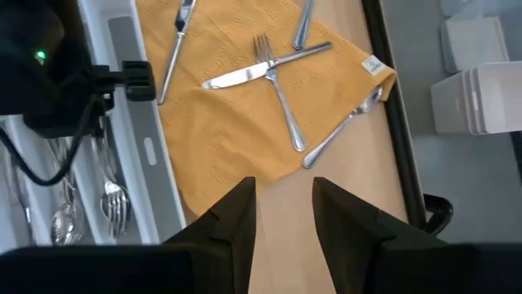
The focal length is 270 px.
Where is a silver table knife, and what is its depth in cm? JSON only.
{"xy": [254, 72], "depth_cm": 41.8}
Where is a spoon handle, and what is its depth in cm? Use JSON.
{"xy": [311, 158], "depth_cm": 42.7}
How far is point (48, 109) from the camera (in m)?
0.199
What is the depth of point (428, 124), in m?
1.390
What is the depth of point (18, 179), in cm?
36.5
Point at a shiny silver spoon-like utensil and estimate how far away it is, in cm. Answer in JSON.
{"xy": [363, 109], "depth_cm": 43.5}
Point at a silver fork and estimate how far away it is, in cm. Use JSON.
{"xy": [262, 44], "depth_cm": 42.1}
